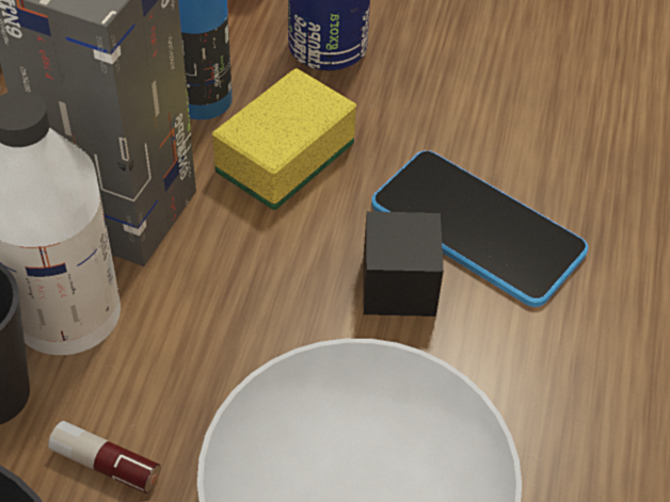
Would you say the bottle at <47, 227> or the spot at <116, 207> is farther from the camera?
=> The spot at <116, 207>
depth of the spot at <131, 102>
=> Roughly 70.0 cm
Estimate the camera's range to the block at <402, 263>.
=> Roughly 74.8 cm
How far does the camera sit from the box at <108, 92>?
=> Roughly 68.0 cm
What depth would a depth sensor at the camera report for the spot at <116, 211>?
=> Roughly 76.6 cm
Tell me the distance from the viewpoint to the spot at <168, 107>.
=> Roughly 75.0 cm
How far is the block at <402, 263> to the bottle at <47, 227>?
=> Roughly 21.9 cm
